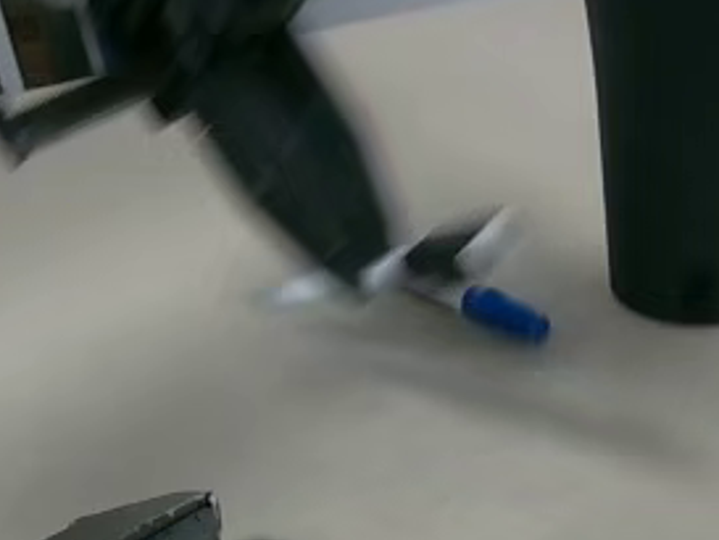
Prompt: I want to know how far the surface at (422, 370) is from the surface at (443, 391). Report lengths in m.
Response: ~0.013 metres

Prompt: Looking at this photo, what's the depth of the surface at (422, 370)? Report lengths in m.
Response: ~0.314 metres

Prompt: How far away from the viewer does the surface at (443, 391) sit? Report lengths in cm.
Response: ~30.4 centimetres

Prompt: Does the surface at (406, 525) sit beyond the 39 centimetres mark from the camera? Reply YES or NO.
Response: NO

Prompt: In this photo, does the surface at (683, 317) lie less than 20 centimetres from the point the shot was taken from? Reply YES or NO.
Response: NO

